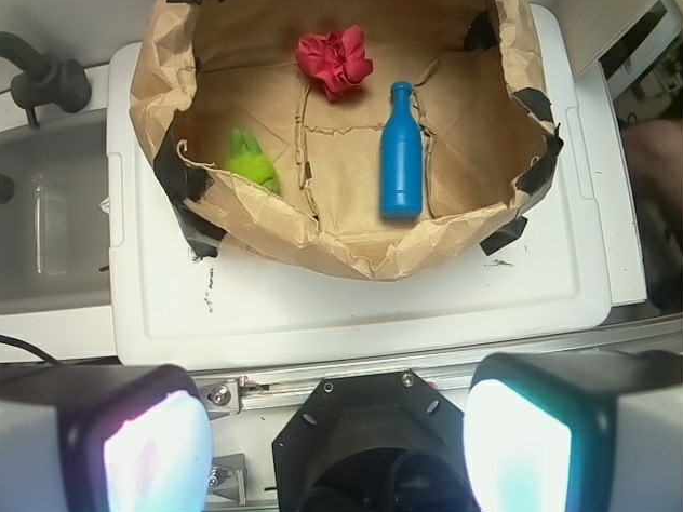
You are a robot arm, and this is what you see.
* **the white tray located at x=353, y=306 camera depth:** 0.29 meters
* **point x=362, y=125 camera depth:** 0.30 meters
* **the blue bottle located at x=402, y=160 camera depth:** 0.27 meters
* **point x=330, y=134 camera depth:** 0.30 meters
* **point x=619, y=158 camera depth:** 0.31 meters
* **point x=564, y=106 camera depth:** 0.31 meters
